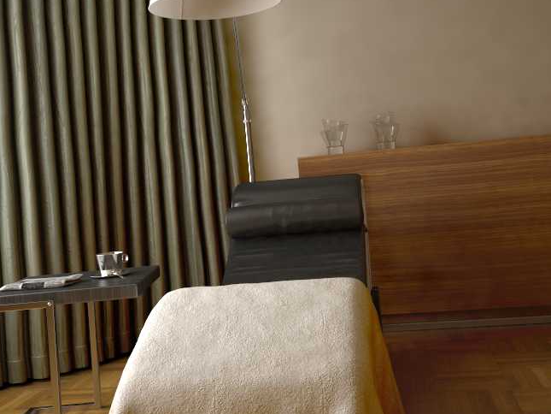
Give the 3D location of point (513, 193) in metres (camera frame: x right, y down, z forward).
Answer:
(1.16, -0.07, 3.73)

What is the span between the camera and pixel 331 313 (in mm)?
2022

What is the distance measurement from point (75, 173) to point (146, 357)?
1894mm

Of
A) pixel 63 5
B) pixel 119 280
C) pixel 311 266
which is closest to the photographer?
pixel 119 280

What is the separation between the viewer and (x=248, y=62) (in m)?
4.32

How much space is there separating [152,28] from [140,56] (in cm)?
18

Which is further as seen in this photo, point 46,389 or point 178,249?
point 178,249

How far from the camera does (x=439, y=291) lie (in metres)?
3.81

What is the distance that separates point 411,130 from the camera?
421cm

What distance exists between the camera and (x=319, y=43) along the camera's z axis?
425cm

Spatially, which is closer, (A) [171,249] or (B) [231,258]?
(B) [231,258]

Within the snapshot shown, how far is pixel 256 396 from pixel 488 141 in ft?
7.65

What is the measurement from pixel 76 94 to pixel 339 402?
92.6 inches

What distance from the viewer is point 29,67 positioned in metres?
3.50

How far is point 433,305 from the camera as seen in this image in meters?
3.82

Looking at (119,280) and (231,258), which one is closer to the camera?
(119,280)

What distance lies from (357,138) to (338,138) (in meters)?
0.35

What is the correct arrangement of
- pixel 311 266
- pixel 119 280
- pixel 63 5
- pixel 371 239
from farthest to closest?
1. pixel 371 239
2. pixel 63 5
3. pixel 311 266
4. pixel 119 280

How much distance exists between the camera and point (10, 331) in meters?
3.40

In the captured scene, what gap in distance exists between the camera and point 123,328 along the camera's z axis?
3.82 metres

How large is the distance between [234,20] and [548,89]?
71.8 inches

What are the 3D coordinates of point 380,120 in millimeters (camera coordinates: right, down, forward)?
(546, -450, 3907)

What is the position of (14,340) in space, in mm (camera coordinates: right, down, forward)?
(-1149, 578, 3400)
